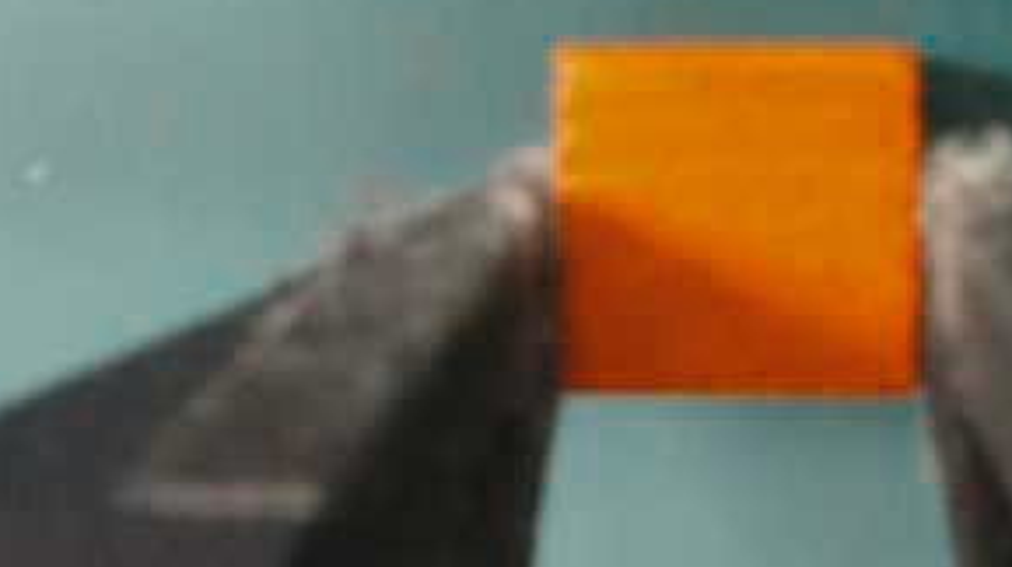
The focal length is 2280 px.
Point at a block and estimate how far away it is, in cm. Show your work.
Pixel: (737, 215)
Edge pixels: (737, 47), (737, 397)
Size in the image = 397 - 47 = 350 px
Actual size ≈ 2.4 cm
Depth = focal length * actual size / size in the image = 2280 * 2.4 / 350 = 15.6 cm
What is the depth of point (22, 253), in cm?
18.1
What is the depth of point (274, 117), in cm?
18.0
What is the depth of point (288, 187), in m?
0.18
